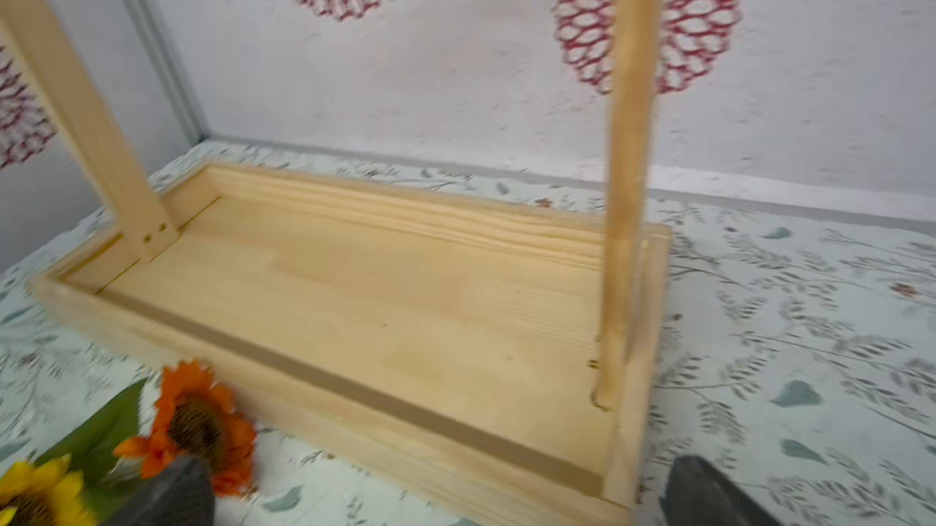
Would 60 cm of travel straight ahead put the fingertips further forward than the wooden rack at x=437, y=333?
(A) No (B) Yes
(B) Yes

Would moving the sunflower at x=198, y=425 left or right bring it to the horizontal centre of the image?
(A) left (B) right
(B) right

Please state whether the wooden rack at x=437, y=333 is down or up from the sunflower in the image frame.
(A) up (B) down
(A) up

The wooden rack at x=437, y=333 is the destination. Which way should the sunflower be pushed: left or right?
(A) left (B) right
(B) right

